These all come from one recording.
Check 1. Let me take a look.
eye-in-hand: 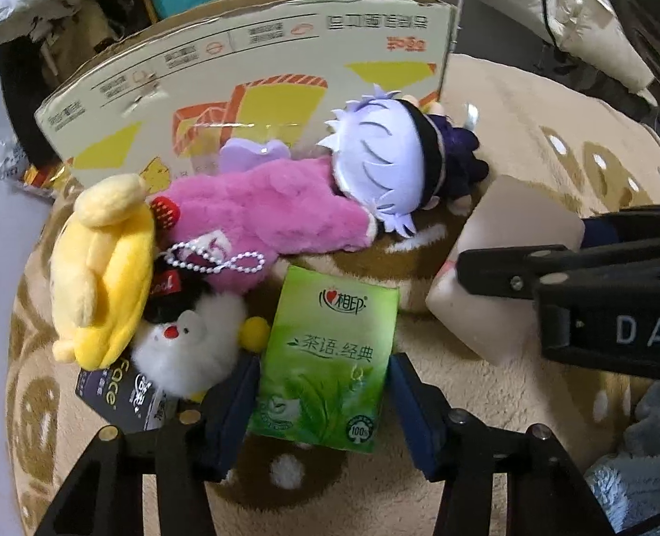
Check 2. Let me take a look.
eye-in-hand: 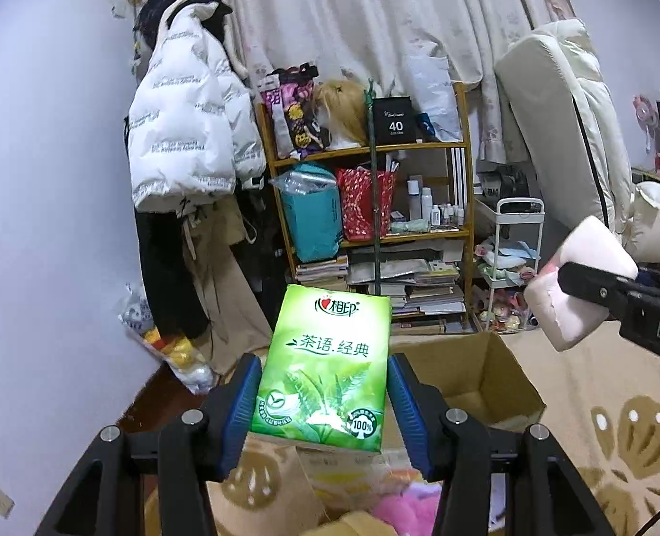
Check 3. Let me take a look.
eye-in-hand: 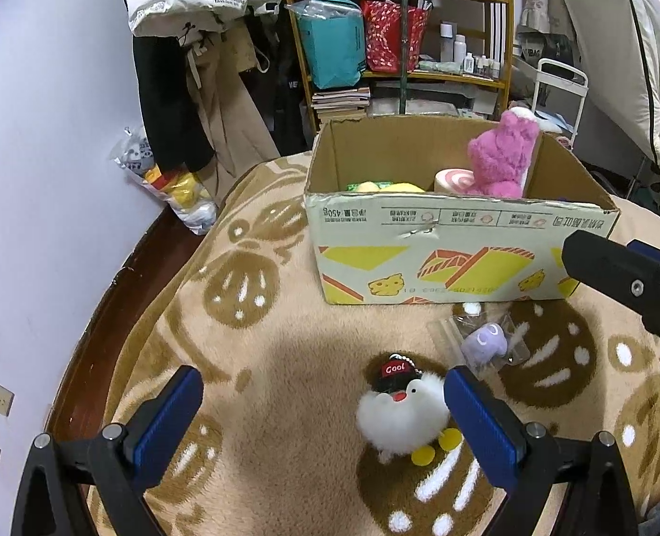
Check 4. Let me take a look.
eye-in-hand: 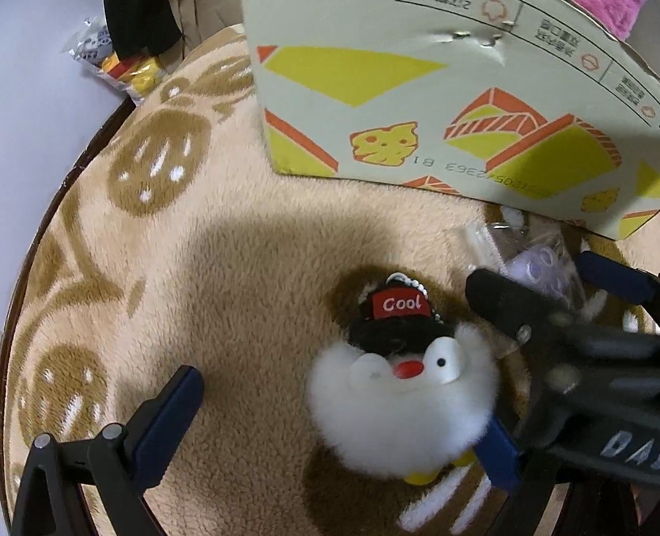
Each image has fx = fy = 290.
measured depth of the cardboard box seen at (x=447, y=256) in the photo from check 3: 19.1 centimeters
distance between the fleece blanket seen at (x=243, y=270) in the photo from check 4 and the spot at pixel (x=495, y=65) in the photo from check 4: 12.7 centimeters
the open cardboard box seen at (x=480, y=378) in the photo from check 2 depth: 35.8 centimeters
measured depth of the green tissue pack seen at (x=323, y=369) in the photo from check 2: 10.7 centimeters
